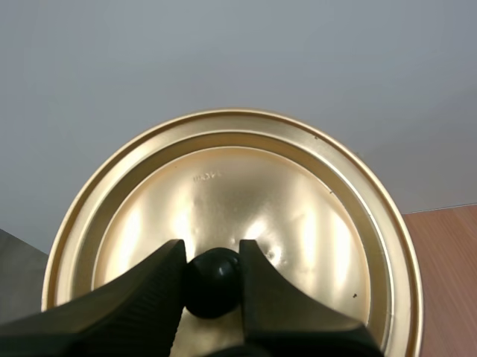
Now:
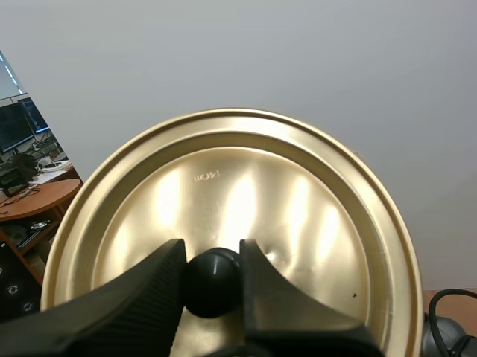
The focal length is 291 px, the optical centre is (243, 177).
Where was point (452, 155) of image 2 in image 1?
[451, 64]
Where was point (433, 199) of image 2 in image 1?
[406, 127]
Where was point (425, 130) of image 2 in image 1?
[427, 20]
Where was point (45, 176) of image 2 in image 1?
out of view
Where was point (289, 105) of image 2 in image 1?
out of view
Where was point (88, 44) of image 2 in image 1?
out of view
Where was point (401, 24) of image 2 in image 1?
out of view
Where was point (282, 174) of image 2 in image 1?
moved
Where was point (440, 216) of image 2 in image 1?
[408, 146]
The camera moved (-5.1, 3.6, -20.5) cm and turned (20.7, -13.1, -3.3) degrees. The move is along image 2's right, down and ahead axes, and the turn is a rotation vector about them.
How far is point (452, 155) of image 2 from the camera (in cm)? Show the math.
Same point in image 1: (451, 64)
Lens distortion: small
With the camera's turn undone = (451, 64) rotated by (-20.7, 13.1, 3.3) degrees = (556, 179)
Shift in x = 556 - 452 = 104 px
Pixels from centre = 556 - 243 = 313 px
Depth = (focal length × move right - pixels from centre × move ahead) / shift = (291 × (-5.1) - 313 × (-20.5)) / 104 = (-1484.1 - (-6416.5)) / 104 = 4932.4 / 104 = 47.4 cm
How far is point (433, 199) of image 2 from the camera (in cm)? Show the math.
Same point in image 1: (406, 127)
Lens distortion: small
With the camera's turn undone = (406, 127) rotated by (-20.7, 13.1, 3.3) degrees = (511, 248)
Shift in x = 511 - 433 = 78 px
Pixels from centre = 511 - 243 = 268 px
Depth = (focal length × move right - pixels from centre × move ahead) / shift = (291 × (-5.1) - 268 × (-20.5)) / 78 = (-1484.1 - (-5494)) / 78 = 4009.9 / 78 = 51.4 cm
